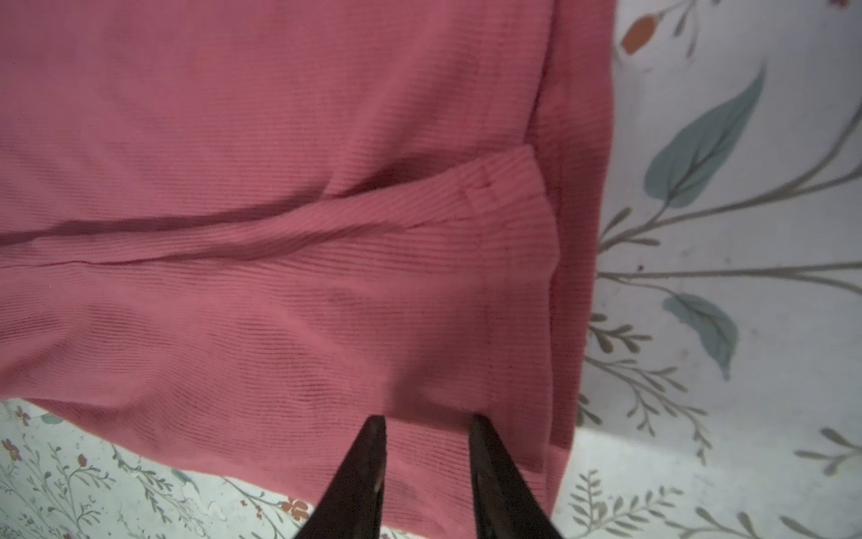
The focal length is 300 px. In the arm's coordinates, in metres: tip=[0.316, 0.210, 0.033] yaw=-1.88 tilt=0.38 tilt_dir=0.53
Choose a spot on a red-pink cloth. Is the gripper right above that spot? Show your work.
Red-pink cloth: pixel (301, 189)
Going straight down, the gripper lands at: (432, 415)
Offset right in the picture ≈ -0.041 m
Offset up in the picture ≈ 0.070 m
Picture right, in the arm's axes = (cos(yaw), sin(yaw)) = (cos(-1.88), sin(-1.88)) = (-0.304, -0.953)
Picture up, in the arm's axes = (-sin(yaw), cos(yaw)) = (0.953, -0.304)
Move = offset right × picture right + offset up × picture up = -0.041 × (-0.304, -0.953) + 0.070 × (0.953, -0.304) = (0.079, 0.018) m
New position = tip + move = (0.316, 0.210) + (0.079, 0.018) = (0.395, 0.228) m
Length of the move = √(0.079² + 0.018²) = 0.081 m
Lined up (within 0.02 m)? 0.081 ≥ 0.02, so no
